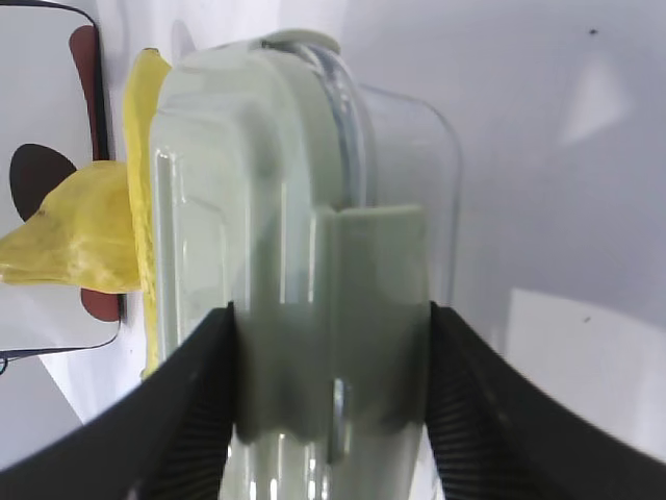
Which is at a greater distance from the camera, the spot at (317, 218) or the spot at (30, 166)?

The spot at (30, 166).

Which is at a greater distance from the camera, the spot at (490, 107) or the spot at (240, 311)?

The spot at (490, 107).

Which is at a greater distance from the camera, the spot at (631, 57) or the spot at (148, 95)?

The spot at (148, 95).

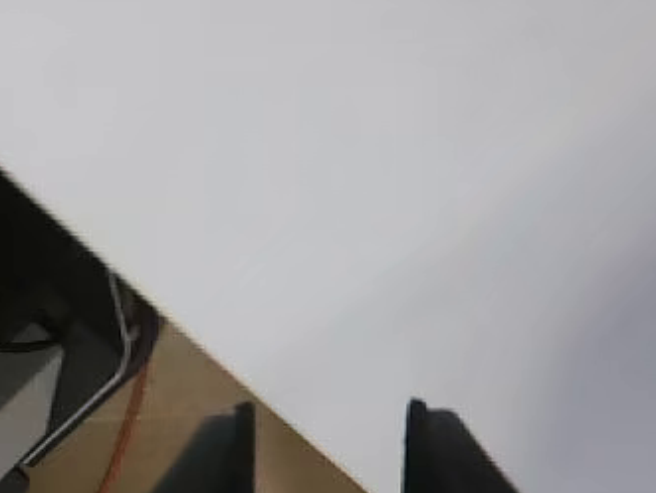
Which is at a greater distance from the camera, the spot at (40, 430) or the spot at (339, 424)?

The spot at (40, 430).

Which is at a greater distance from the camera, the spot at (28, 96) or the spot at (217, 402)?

The spot at (217, 402).

